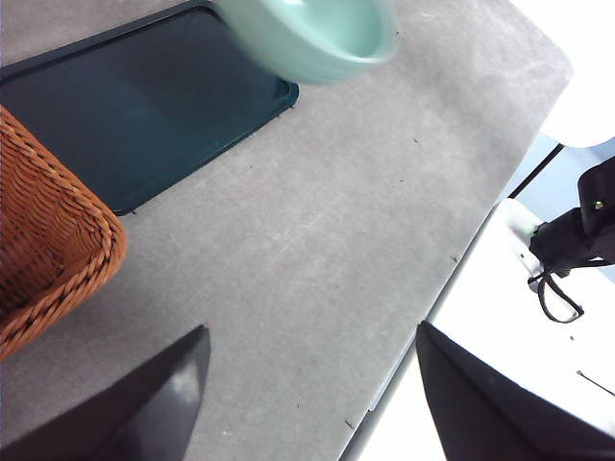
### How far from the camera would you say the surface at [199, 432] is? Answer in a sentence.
Along the camera's viewing axis, the surface at [199, 432] is 31.2 centimeters out.

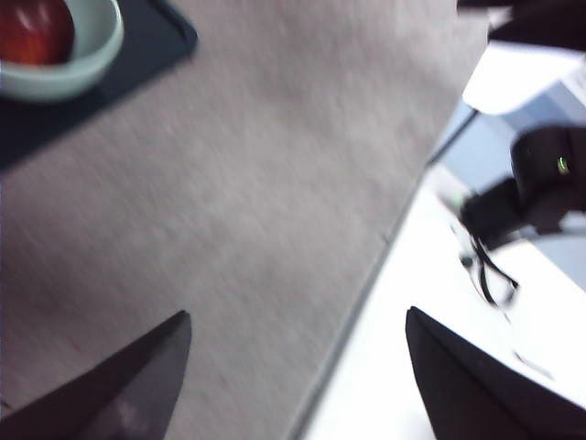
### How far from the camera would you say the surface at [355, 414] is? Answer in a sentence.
Along the camera's viewing axis, the surface at [355, 414] is 32.2 centimeters out.

